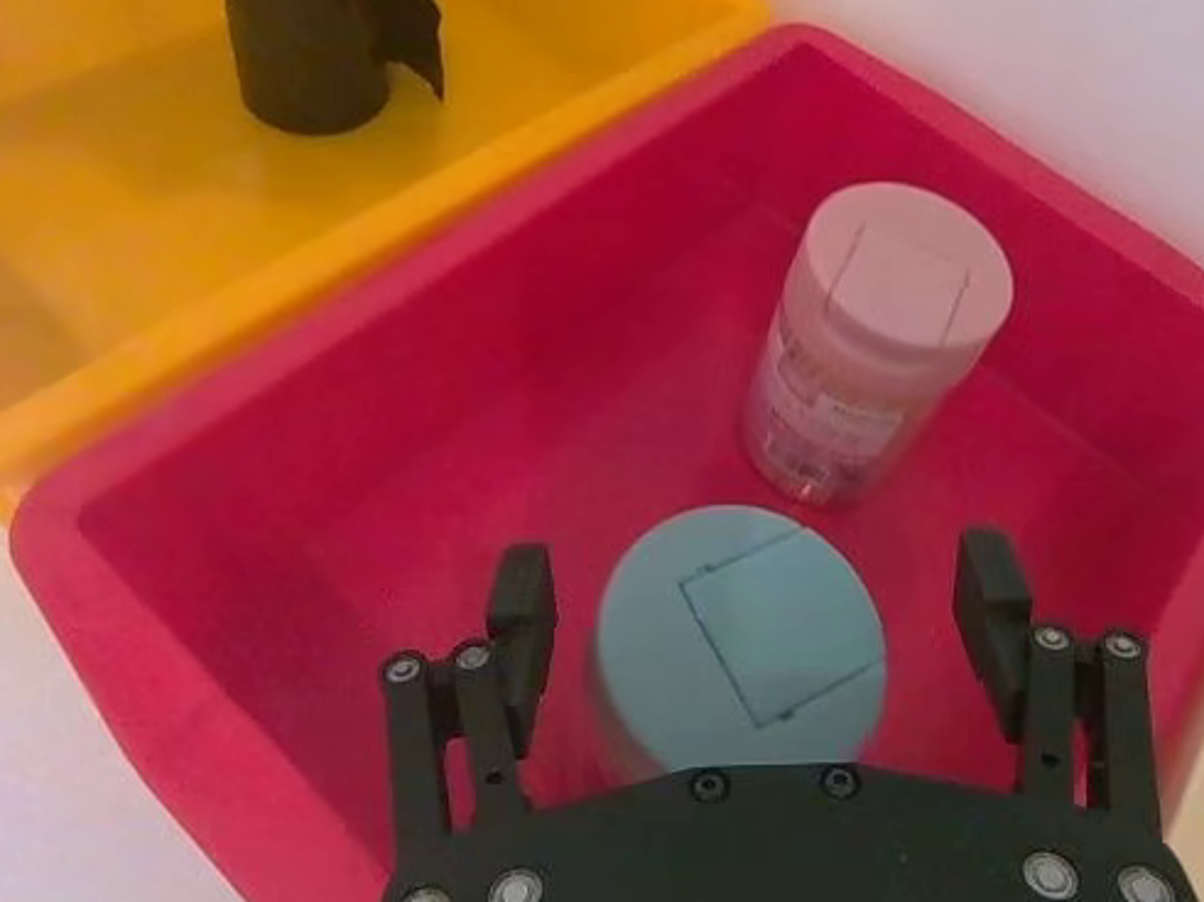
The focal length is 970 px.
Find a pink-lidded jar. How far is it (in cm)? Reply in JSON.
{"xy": [898, 290], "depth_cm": 21.4}
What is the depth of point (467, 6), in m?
0.362
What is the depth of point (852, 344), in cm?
21.3
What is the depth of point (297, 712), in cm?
21.8
